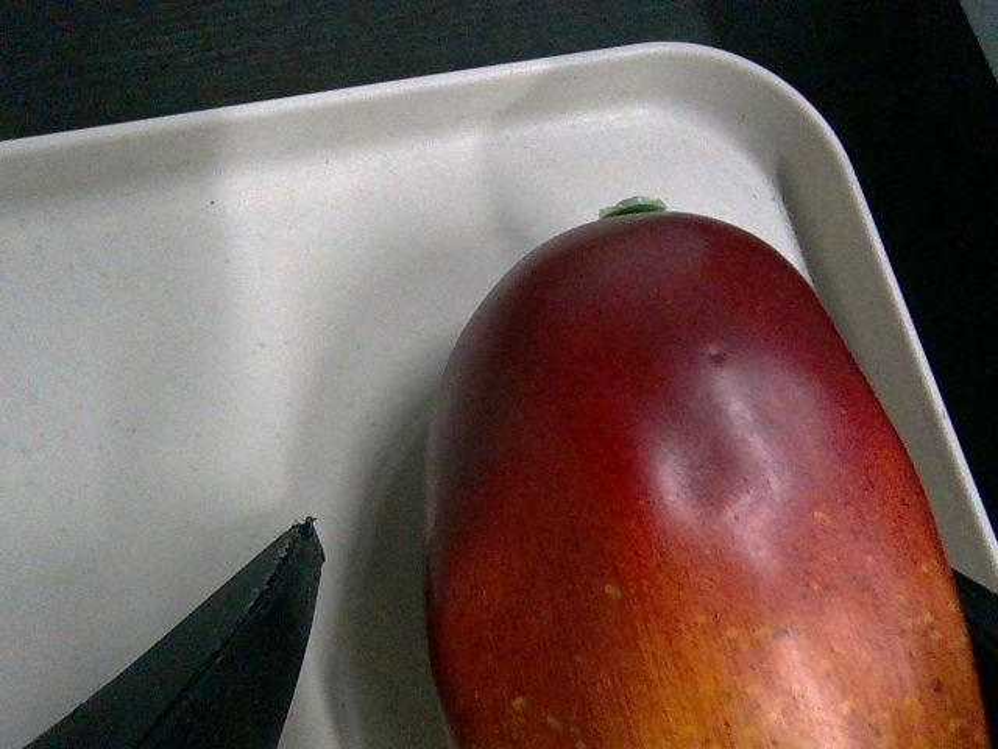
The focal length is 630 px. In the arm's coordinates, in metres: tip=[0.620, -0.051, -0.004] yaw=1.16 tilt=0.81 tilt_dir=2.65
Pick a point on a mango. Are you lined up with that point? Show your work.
Mango: at (686, 515)
Going straight down, the gripper lands at: (570, 529)
Gap right in the image ~ 0.007 m
Gap up in the image ~ -0.001 m
Image right, in the arm's axes = (cos(yaw), sin(yaw)) = (cos(1.16), sin(1.16)) = (0.399, 0.917)
Image up, in the arm's axes = (-sin(yaw), cos(yaw)) = (-0.917, 0.399)
Move = gap right * image right + gap up * image up = 0.007 * (0.399, 0.917) + (-0.001) * (-0.917, 0.399) = (0.004, 0.006) m
Goal = tip + move = (0.620, -0.051) + (0.004, 0.006) = (0.624, -0.045) m
Distance to move = sqrt(0.004**2 + 0.006**2) = 0.007 m
Lined up (within 0.02 m)? 0.007 < 0.02, so yes
